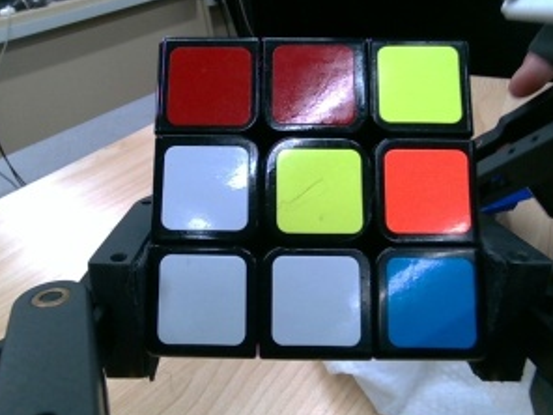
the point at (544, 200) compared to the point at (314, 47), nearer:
the point at (314, 47)
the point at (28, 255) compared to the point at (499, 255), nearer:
the point at (499, 255)
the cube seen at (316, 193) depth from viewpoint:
7.9 cm
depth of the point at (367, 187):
7.9 cm
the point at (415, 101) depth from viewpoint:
8.3 cm
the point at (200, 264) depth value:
7.6 cm
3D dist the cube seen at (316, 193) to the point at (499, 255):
3.4 cm
